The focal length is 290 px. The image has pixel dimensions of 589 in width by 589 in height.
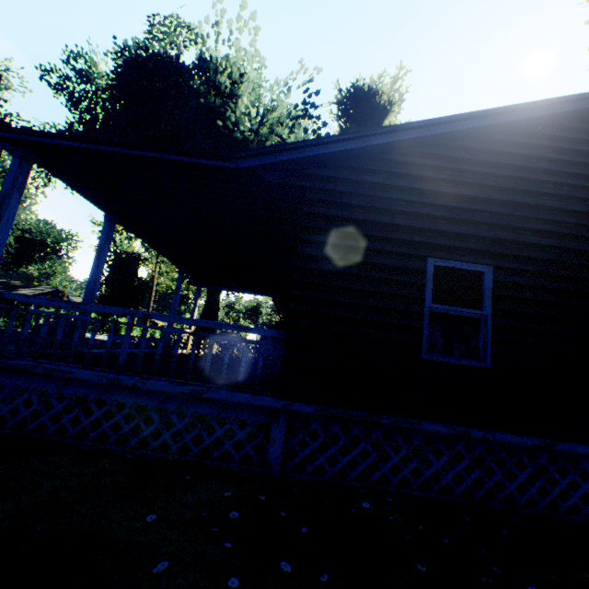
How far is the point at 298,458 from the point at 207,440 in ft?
4.41

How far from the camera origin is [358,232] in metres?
4.80

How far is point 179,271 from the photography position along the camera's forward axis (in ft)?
40.5

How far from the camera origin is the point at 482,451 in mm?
4297

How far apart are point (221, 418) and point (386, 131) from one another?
6.74 metres

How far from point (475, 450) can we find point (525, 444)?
2.41 ft

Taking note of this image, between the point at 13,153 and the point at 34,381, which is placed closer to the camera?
the point at 34,381

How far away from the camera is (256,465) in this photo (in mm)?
4422

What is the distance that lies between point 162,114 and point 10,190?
2008 cm

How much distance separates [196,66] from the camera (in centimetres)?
2197

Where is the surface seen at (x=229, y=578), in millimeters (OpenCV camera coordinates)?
(-506, 2214, 2297)

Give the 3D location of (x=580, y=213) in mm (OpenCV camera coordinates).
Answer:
(4768, -1359, 4914)

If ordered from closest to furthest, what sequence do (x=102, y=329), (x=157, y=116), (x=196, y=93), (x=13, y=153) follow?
(x=13, y=153)
(x=157, y=116)
(x=196, y=93)
(x=102, y=329)

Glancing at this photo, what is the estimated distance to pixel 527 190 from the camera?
498 centimetres

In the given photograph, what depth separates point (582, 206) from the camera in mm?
4934

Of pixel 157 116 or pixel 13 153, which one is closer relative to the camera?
pixel 13 153

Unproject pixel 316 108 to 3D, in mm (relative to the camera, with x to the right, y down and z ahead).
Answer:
(1333, -11490, 18156)

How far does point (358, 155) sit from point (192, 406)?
15.7ft

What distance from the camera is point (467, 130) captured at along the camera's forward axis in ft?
15.2

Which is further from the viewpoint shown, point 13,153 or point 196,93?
point 196,93

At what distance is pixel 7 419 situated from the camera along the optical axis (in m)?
4.31

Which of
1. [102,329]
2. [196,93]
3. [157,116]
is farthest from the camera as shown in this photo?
[102,329]

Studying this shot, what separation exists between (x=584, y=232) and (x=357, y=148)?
402 centimetres
